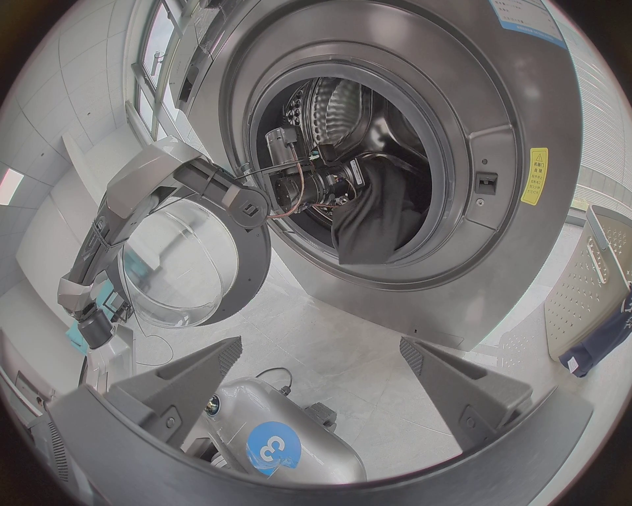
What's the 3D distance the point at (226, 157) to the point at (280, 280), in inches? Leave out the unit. 25.6
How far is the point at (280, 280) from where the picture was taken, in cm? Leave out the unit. 86.4
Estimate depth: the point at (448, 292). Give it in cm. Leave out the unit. 23.3
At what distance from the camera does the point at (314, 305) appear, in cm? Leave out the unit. 66.8
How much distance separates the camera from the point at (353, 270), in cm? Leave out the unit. 38.0
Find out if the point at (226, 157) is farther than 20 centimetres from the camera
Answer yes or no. Yes.
